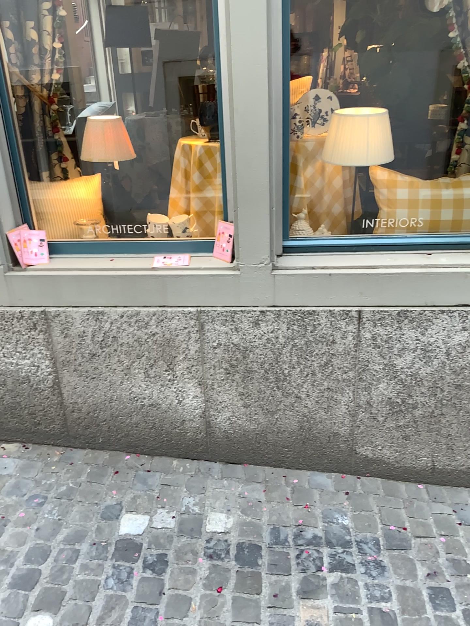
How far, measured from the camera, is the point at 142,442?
2301mm

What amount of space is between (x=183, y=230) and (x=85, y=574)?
1407 mm

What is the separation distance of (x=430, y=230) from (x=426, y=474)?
3.40ft

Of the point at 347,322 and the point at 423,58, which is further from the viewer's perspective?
the point at 423,58

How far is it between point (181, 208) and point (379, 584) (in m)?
1.74

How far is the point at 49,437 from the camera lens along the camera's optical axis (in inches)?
92.0

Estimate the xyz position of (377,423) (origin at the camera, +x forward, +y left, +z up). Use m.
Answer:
(2.15, -0.59, -0.48)

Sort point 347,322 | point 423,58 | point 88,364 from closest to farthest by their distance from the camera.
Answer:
point 347,322 → point 88,364 → point 423,58

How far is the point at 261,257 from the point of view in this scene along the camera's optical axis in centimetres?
198

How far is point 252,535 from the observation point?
1.93 meters

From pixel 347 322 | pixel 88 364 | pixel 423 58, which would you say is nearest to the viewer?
pixel 347 322

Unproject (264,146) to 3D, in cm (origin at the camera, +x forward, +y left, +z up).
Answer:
(187, -11, 57)

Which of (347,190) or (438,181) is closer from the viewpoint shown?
(438,181)

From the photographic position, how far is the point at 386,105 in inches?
115

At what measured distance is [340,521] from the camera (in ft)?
6.58

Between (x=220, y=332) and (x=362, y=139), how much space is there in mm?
912

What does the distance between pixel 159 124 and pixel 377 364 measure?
2243mm

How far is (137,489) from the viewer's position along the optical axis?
6.91ft

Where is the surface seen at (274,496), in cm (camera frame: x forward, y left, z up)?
(211, -16, -77)

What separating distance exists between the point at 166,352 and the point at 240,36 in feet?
3.89

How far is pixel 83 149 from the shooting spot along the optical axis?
2148mm

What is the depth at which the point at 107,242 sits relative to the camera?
223 cm

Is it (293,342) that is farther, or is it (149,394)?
(149,394)
